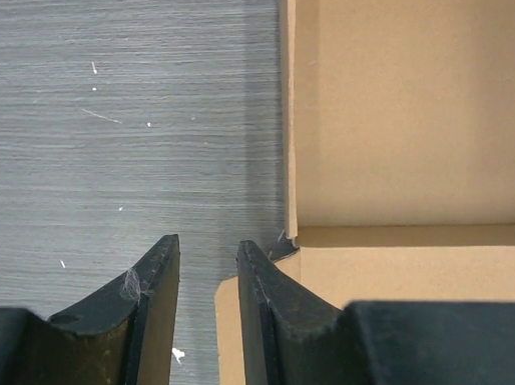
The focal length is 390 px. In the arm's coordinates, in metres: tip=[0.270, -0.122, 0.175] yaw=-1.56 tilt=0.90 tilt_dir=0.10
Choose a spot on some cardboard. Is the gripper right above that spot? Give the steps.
Cardboard: pixel (406, 50)
Spot straight below the gripper: (229, 221)
Error right in the picture ≈ 0.132 m
Error up in the picture ≈ 0.131 m
Picture right, in the arm's axes = (cos(yaw), sin(yaw)) = (cos(-1.56), sin(-1.56)) = (0.011, -1.000)
Picture up, in the arm's axes = (-sin(yaw), cos(yaw)) = (1.000, 0.011)
Move = error right × picture right + error up × picture up = 0.132 × (0.011, -1.000) + 0.131 × (1.000, 0.011) = (0.132, -0.131) m
Goal = tip + move = (0.270, -0.122) + (0.132, -0.131) = (0.402, -0.253) m
Distance to move = √(0.132² + (-0.131)²) = 0.186 m
Lined up (within 0.02 m)? 0.186 ≥ 0.02, so no
